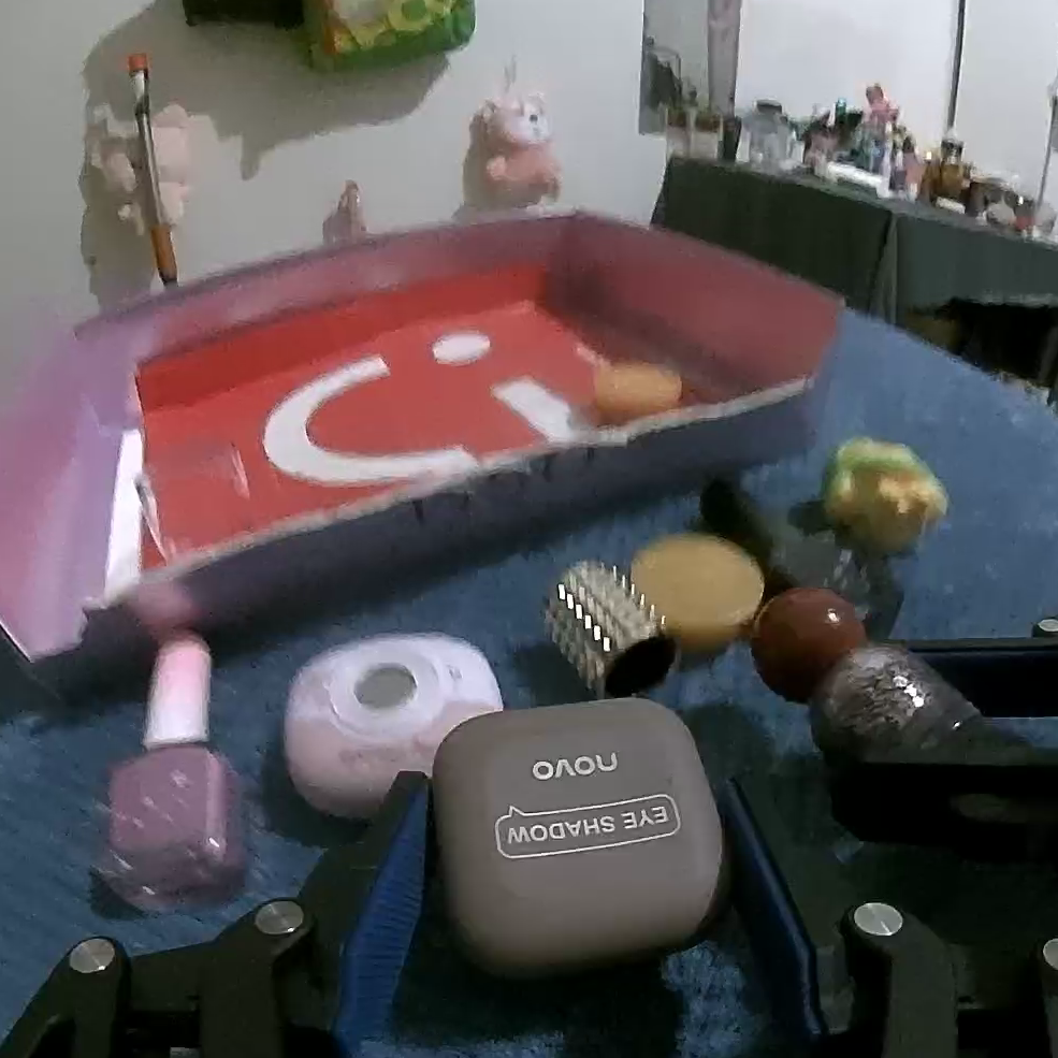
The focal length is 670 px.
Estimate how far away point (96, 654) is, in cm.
15.0
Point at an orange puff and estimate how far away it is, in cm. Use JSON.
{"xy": [699, 580], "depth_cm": 18.1}
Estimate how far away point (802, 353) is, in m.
0.26
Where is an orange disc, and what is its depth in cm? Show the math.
Pixel: (635, 387)
Endpoints: (595, 395), (684, 390)
Apparent size = sqrt((684 - 595)**2 + (395 - 390)**2) = 89 px
Actual size ~ 3.8 cm
Distance = focal length * actual size / apparent size = 670 * 3.8 / 89 = 28.6 cm
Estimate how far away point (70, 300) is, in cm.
89.3
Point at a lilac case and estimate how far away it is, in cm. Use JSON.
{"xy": [388, 709], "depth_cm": 13.8}
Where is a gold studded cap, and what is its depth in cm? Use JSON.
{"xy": [608, 623], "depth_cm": 16.0}
